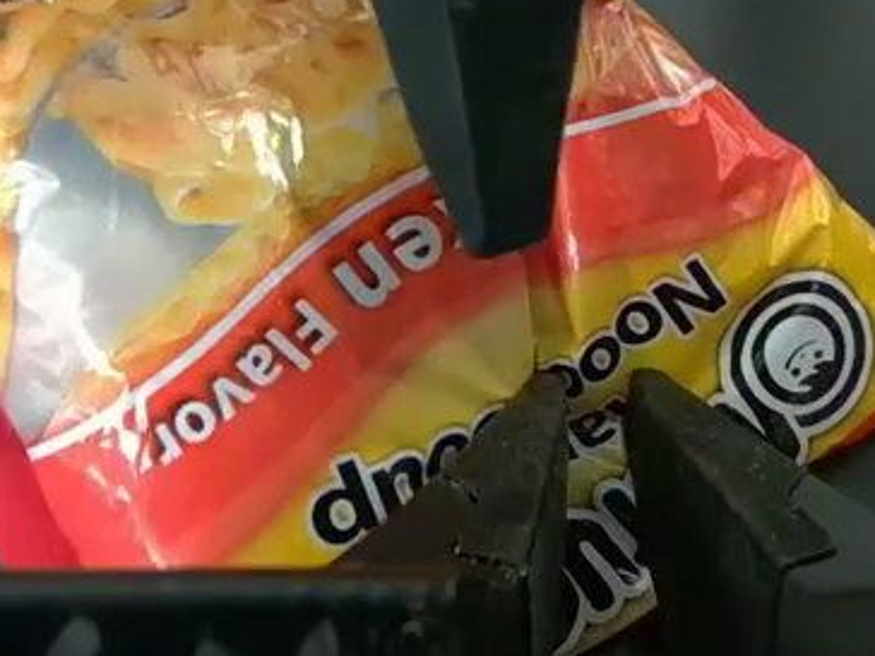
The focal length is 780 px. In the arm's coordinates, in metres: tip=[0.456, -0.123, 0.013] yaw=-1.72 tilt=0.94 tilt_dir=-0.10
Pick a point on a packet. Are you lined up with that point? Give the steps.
Packet: pixel (193, 337)
Where the gripper would land if lowered vertically: (600, 408)
Offset right in the image ≈ -0.042 m
Offset up in the image ≈ -0.006 m, after correcting for the viewing angle (in raw pixels, the point is above the landing spot)
Image right, in the arm's axes = (cos(yaw), sin(yaw)) = (cos(-1.72), sin(-1.72)) = (-0.149, -0.989)
Image up, in the arm's axes = (-sin(yaw), cos(yaw)) = (0.989, -0.149)
Move = offset right × image right + offset up × image up = -0.042 × (-0.149, -0.989) + (-0.006) × (0.989, -0.149) = (0.000, 0.042) m
New position = tip + move = (0.456, -0.123) + (0.000, 0.042) = (0.456, -0.081) m
Distance to move = √(0.000² + 0.042²) = 0.042 m
Lined up (within 0.02 m)? 0.042 ≥ 0.02, so no
